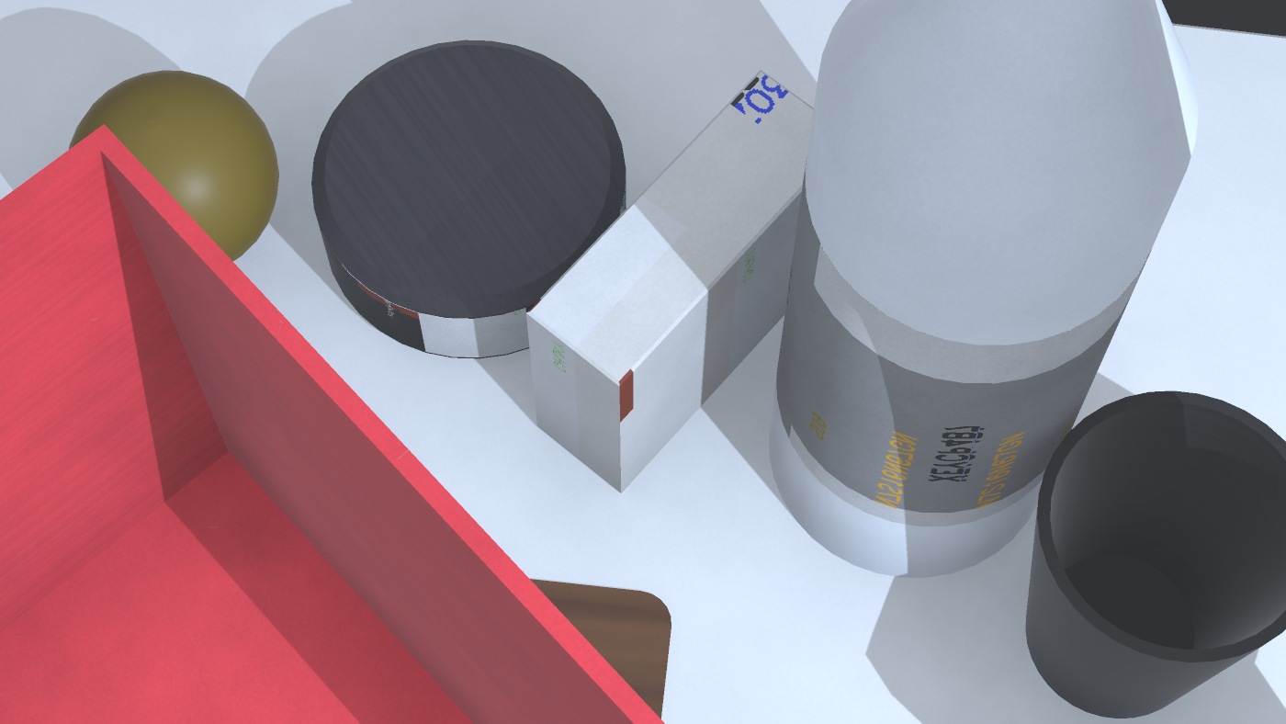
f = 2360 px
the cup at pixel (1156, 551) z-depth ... 62 cm
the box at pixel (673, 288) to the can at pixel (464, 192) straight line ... 8 cm
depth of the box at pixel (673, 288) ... 58 cm
